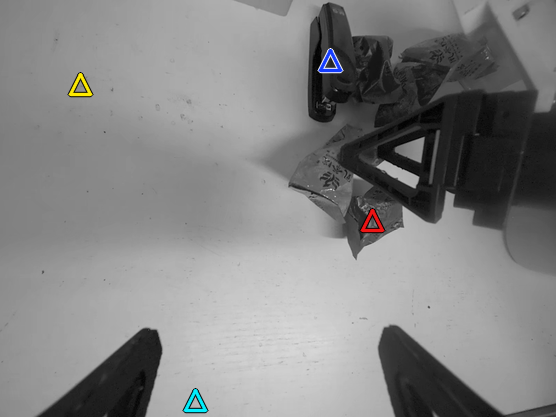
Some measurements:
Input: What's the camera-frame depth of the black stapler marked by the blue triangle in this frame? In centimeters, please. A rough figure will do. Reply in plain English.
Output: The depth at the black stapler marked by the blue triangle is 22 centimeters.
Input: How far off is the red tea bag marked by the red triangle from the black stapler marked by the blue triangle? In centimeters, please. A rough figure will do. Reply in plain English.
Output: As the crow flies, the black stapler marked by the blue triangle to the red tea bag marked by the red triangle is 14 centimeters.
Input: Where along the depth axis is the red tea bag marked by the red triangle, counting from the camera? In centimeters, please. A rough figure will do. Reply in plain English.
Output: The z-distance from the camera to the red tea bag marked by the red triangle is 21 centimeters.
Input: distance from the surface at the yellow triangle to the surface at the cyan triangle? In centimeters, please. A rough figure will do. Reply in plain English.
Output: Measured point to point, the surface at the yellow triangle and the surface at the cyan triangle are 26 centimeters apart.
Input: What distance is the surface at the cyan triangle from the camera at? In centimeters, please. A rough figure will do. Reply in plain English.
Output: The z-distance from the camera to the surface at the cyan triangle is 20 centimeters.
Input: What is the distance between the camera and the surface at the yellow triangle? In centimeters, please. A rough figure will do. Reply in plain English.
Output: Measured from the camera, the surface at the yellow triangle is 19 centimeters away.
